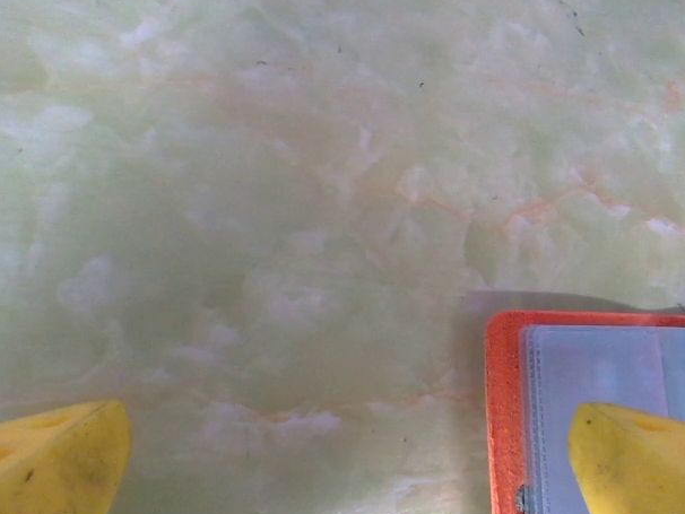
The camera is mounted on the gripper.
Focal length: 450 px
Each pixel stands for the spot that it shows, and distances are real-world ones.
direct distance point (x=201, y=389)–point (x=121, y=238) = 0.042 m
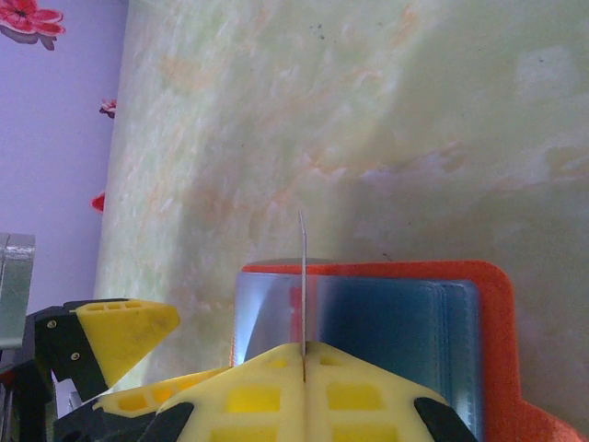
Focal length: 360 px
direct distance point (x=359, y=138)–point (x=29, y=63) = 0.672 m
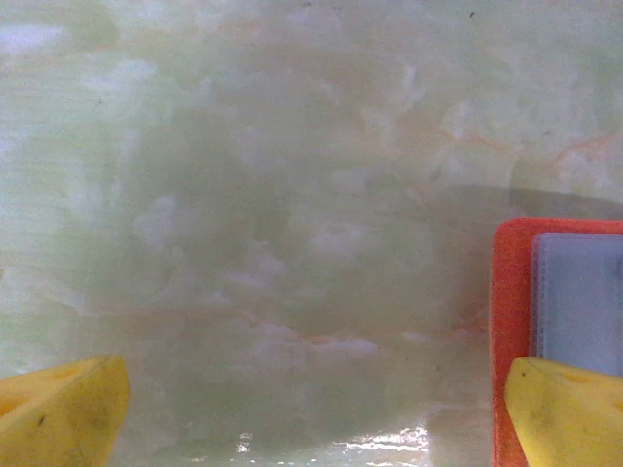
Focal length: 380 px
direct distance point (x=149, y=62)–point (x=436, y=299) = 0.107 m
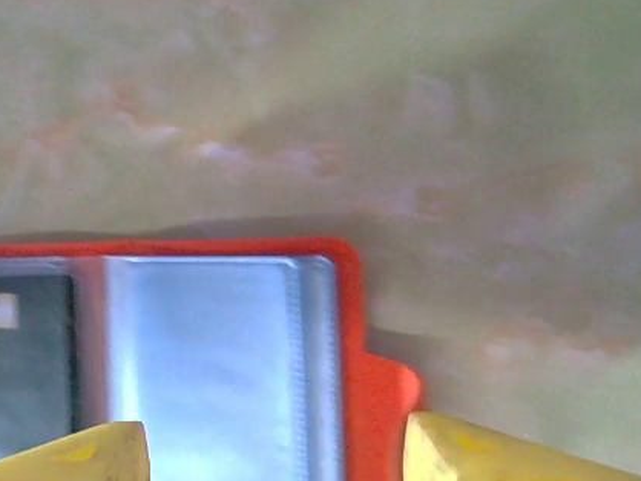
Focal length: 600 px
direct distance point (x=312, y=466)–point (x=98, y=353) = 0.072 m
